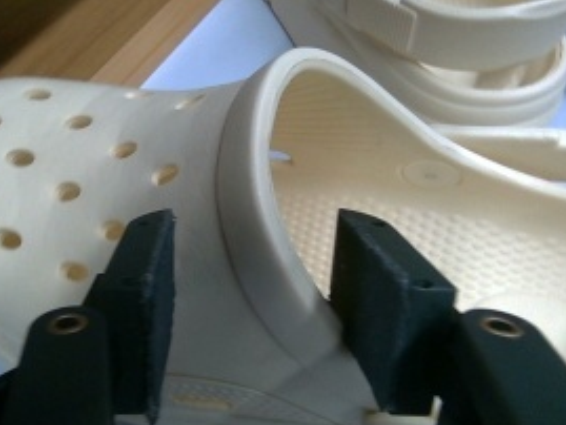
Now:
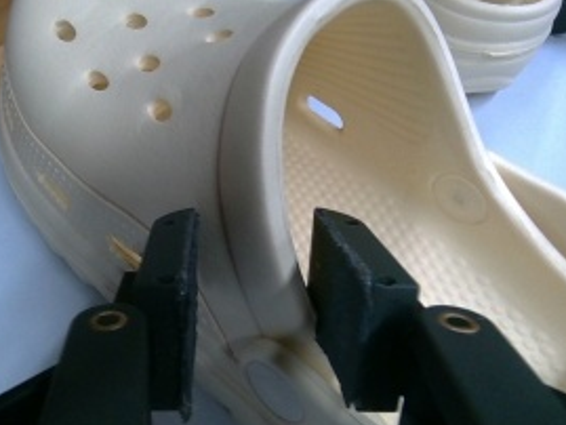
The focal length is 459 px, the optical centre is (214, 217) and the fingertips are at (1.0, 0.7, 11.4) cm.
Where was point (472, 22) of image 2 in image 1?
[469, 109]
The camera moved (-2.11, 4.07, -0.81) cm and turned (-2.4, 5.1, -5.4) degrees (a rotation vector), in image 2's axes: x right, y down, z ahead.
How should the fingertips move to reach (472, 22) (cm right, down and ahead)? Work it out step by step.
In image 1: (469, 109)
Lens distortion: small
Without the rotation = (469, 109) rotated by (2.4, -5.1, 5.4) degrees = (429, 116)
Disparity in y = 116 - 22 = 94 px
Pixels from centre = 116 - 217 = -101 px
Depth = (focal length * move down - pixels from centre * move ahead) / disparity = (459 * 4.07 - (-101) * (-0.81)) / 94 = (1868.13 - 81.81) / 94 = 1786.32 / 94 = 19.0 cm
Right of the camera: about 10.8 cm
Down from the camera: about -8.2 cm
From the fingertips = (right, down, depth) - fingertips = (10.8, -8.2, 19.0) - (1.0, 0.7, 11.4) = (9.8, -8.9, 7.6) cm
Would closing now pinch that exact spot? no
